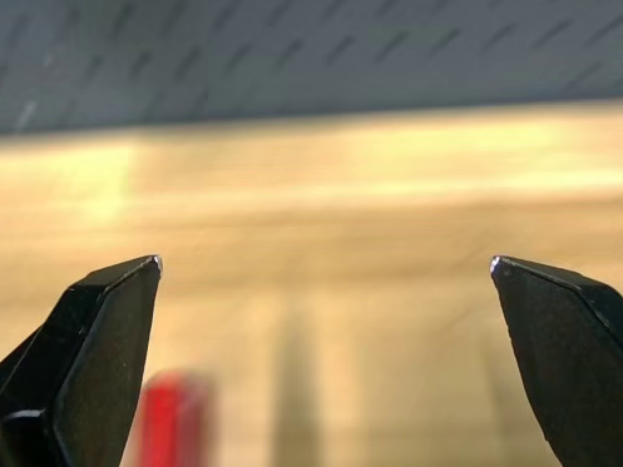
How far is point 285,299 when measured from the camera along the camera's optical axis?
0.708ft

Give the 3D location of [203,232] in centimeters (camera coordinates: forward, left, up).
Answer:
(24.3, 5.3, 0.1)

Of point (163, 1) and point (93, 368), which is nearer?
point (93, 368)

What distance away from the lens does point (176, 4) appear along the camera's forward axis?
8.45 inches

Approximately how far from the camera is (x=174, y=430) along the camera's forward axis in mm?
171

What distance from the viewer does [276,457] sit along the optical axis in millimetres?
177

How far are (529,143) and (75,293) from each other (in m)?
0.243

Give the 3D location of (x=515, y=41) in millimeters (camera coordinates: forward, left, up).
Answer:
(230, -92, 87)

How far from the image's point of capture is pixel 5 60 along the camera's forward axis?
0.236m

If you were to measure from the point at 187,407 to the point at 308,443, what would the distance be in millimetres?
47

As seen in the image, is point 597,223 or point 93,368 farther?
point 597,223

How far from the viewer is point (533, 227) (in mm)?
229

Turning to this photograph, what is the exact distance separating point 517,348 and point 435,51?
17.2 centimetres

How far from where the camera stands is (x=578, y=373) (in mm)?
79

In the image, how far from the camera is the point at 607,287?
81 mm

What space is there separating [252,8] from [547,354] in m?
0.188

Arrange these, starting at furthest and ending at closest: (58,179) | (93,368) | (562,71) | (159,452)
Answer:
(58,179), (562,71), (159,452), (93,368)

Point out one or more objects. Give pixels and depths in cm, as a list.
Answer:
- screwdriver (168, 446): 16.8 cm
